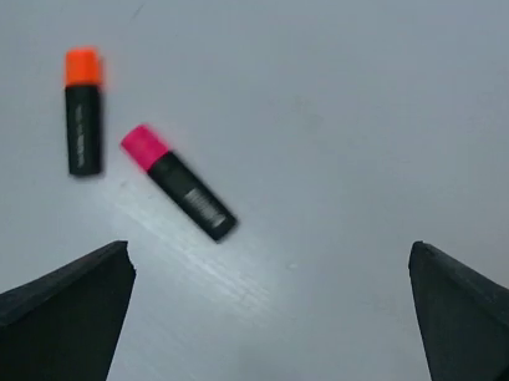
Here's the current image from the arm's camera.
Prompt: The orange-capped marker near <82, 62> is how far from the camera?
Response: The orange-capped marker near <82, 62> sits about 38.0 cm away.

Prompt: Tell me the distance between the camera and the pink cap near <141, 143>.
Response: About 35.9 cm.

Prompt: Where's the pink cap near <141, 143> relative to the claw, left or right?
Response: Going by the photo, left.

